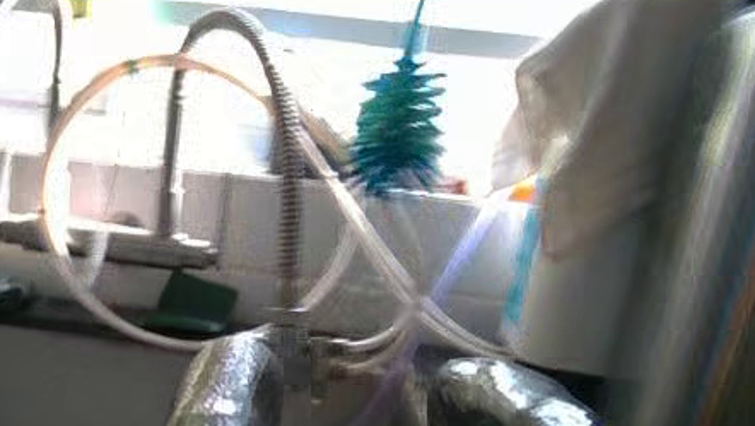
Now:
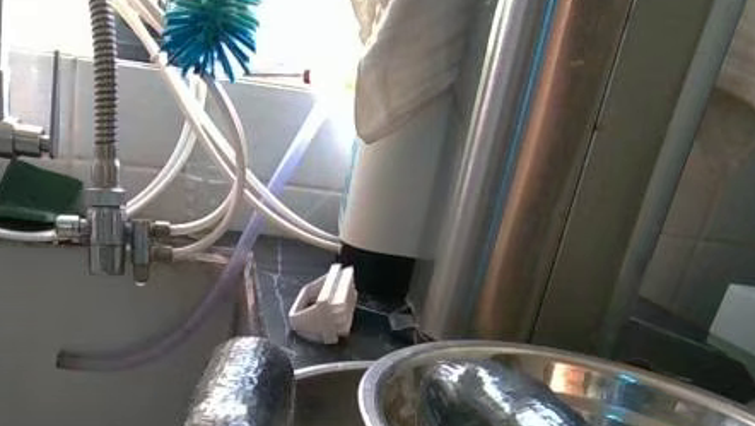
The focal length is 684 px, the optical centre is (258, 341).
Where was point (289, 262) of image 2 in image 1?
hidden
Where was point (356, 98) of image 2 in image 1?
[543, 218]
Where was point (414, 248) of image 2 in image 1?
[601, 367]
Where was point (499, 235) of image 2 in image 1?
[722, 365]
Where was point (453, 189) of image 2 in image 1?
[662, 314]
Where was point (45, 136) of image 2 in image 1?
[211, 250]
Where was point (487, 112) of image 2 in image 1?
[705, 237]
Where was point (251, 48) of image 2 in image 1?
[434, 174]
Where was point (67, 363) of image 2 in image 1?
out of view
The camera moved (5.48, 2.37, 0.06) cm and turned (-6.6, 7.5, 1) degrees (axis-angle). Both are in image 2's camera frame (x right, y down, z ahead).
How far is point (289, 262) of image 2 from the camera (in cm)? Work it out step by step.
Same point in image 1: hidden, so can't triangulate
Estimated depth ≈ 51.8 cm
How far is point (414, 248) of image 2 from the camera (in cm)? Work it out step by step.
Same point in image 1: (601, 367)
Lens distortion: small
Without the rotation = (601, 367) rotated by (6.6, -7.5, -1) degrees = (496, 284)
Parallax in x = 496 − 414 = 82 px
Pixels from centre = 496 − 258 = 238 px
Depth = (focal length × move right − pixels from centre × move ahead) ÷ parallax = (684 × 5.48 − 238 × 0.06) ÷ 82 = (3748.32 − 14.28) ÷ 82 = 3734.04 ÷ 82 = 45.5 cm
